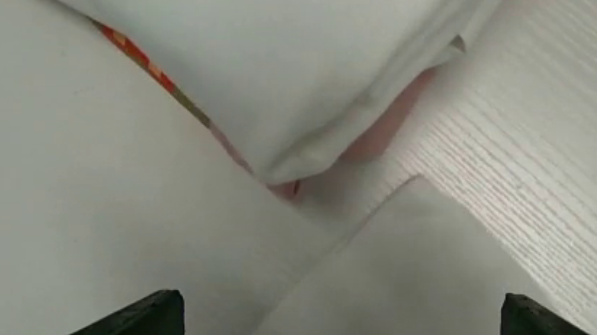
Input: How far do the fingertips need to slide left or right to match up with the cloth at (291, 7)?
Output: left: 1.1 centimetres
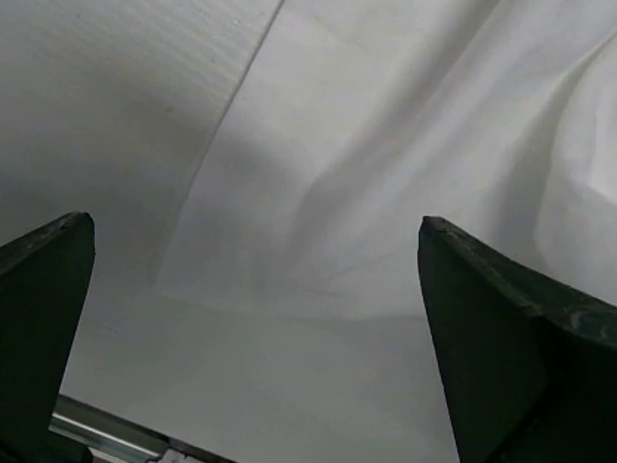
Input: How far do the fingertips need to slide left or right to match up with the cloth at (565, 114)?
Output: right: 12.8 centimetres
